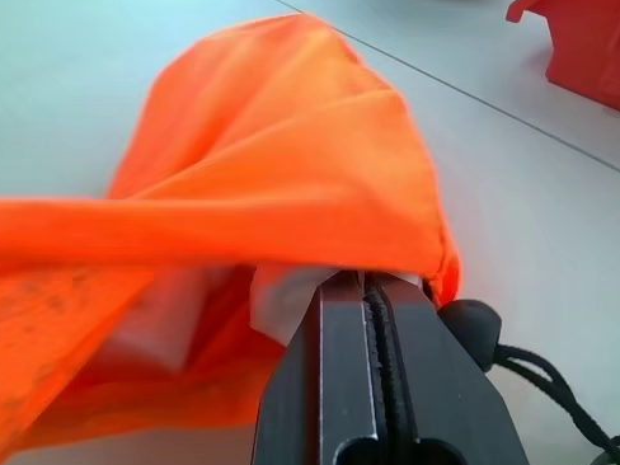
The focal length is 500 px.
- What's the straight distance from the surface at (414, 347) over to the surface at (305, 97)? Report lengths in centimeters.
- 8.0 centimeters
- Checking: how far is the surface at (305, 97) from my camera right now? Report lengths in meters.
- 0.127 meters
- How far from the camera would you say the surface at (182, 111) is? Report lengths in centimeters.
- 14.5 centimeters
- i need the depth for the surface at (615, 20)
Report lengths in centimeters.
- 22.6 centimeters
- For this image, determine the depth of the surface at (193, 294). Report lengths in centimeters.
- 11.9 centimeters
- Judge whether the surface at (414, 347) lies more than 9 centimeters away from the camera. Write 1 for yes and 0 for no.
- 0
